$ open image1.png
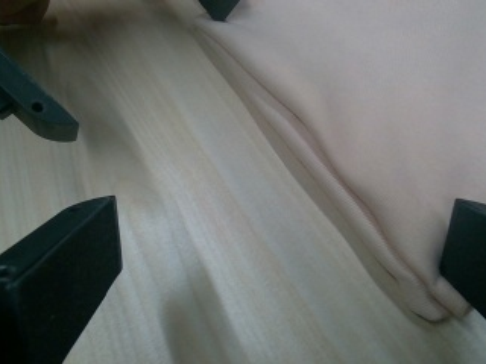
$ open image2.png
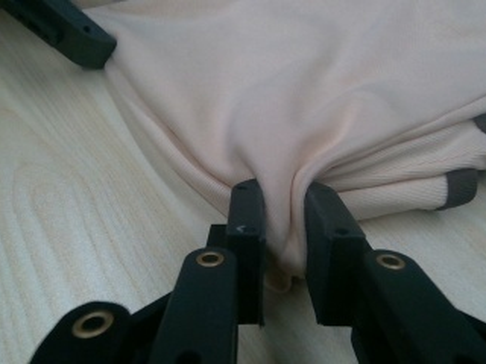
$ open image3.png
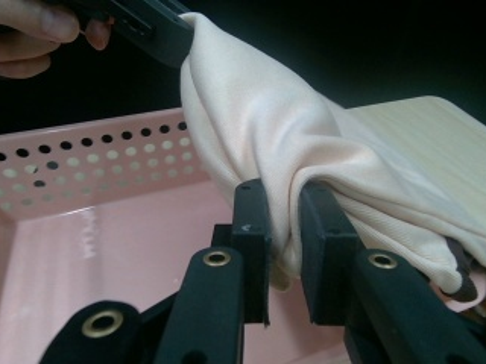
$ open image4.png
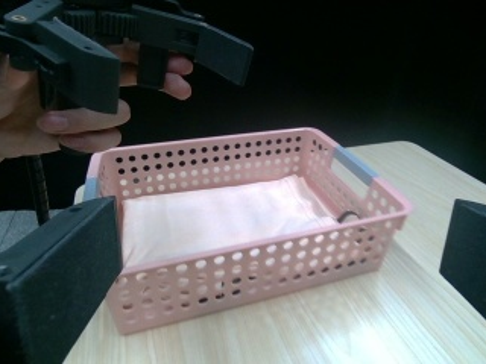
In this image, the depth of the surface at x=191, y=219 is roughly 417 mm.
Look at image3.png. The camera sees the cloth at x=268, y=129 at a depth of 117 mm.
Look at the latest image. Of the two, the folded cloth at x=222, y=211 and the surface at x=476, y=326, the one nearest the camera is the surface at x=476, y=326.
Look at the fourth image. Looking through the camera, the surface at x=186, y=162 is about 437 mm away.
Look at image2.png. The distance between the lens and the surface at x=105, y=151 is 133 mm.
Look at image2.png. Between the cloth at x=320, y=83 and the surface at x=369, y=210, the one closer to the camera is the surface at x=369, y=210.
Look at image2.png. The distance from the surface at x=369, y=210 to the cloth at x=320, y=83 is 72 mm.
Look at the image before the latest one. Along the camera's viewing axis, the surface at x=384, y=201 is 95 mm out.
